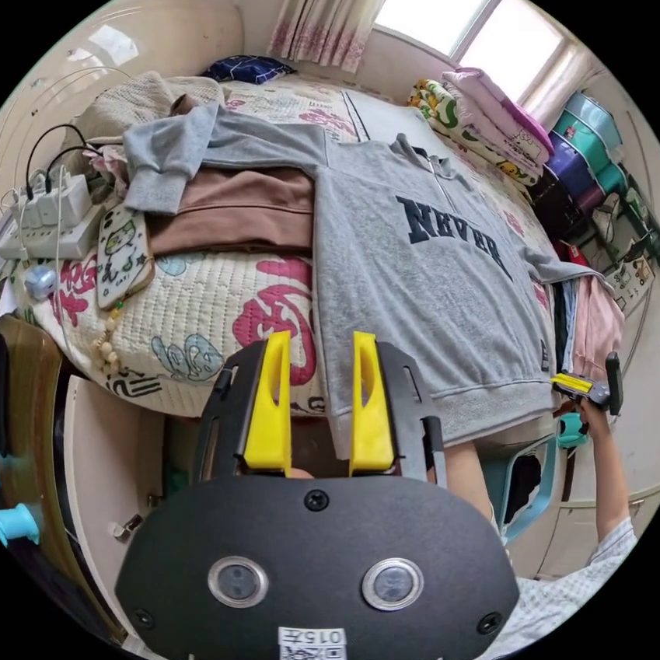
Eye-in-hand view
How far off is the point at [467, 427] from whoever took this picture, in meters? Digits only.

0.335

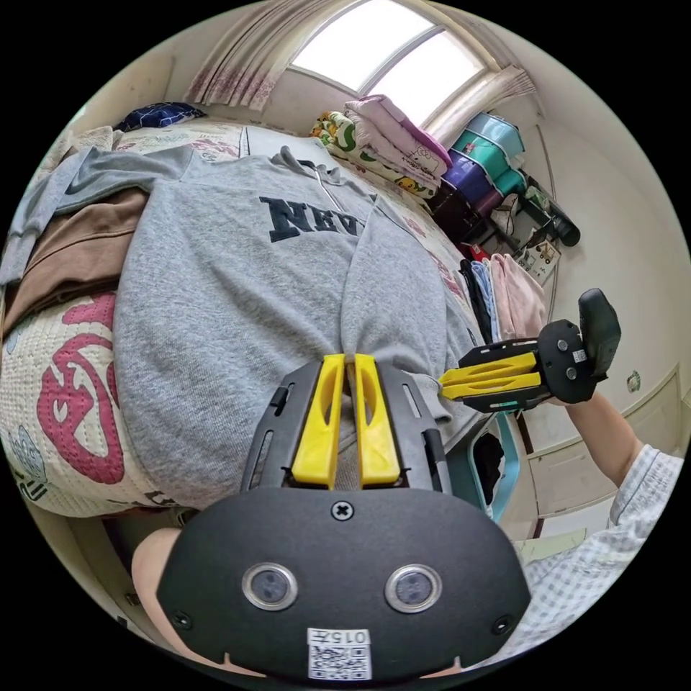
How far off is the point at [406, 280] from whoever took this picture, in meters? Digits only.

0.444

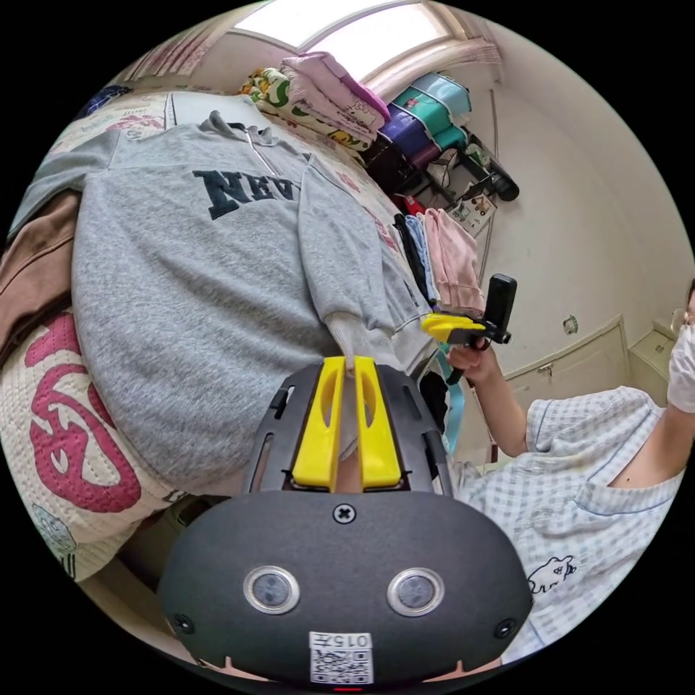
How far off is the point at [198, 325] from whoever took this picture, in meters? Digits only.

0.183

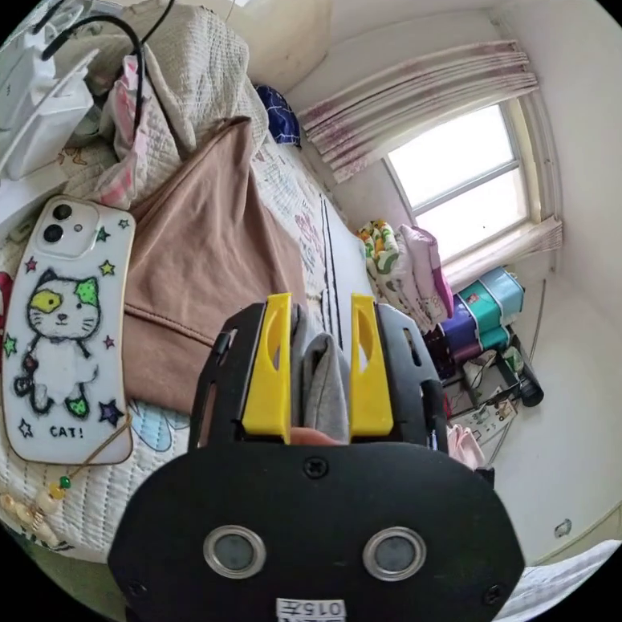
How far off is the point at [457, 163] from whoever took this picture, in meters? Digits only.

2.022

